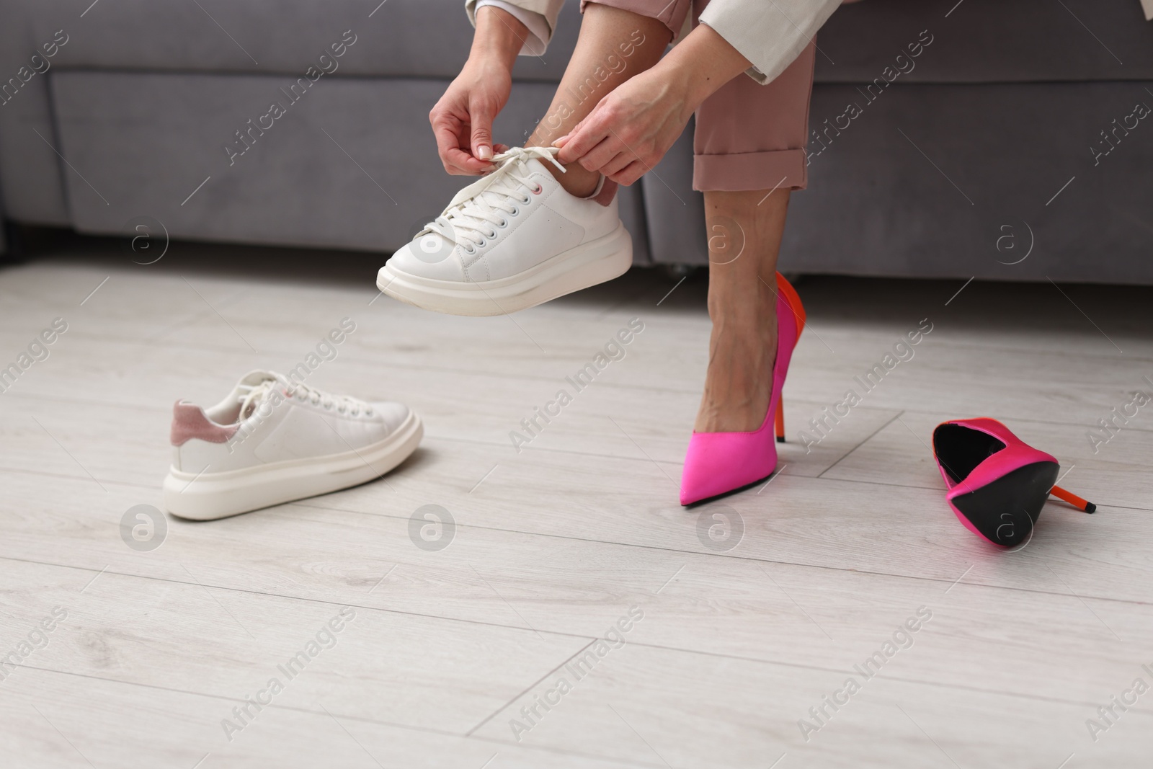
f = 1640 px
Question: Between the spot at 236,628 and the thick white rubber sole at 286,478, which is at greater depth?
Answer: The thick white rubber sole at 286,478.

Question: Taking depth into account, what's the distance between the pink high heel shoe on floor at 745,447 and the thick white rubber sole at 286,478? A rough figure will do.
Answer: 0.5 metres.

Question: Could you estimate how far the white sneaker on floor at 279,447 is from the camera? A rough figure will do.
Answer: 1.6 metres.

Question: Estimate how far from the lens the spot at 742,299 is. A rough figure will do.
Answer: 1.6 metres.

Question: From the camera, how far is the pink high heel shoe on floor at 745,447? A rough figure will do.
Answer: 1.6 metres.

